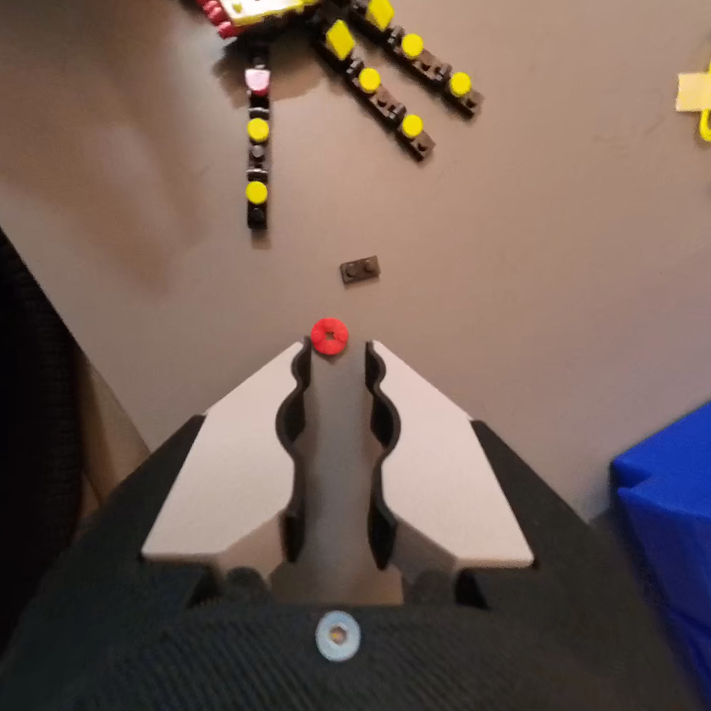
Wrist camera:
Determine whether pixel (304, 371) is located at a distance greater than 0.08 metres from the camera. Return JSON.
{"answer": true}
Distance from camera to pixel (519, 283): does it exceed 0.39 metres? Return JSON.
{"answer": false}
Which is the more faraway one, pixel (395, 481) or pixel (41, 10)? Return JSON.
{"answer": "pixel (41, 10)"}
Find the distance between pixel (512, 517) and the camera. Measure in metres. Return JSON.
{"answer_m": 0.069}
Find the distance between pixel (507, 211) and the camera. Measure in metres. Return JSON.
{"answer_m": 0.174}
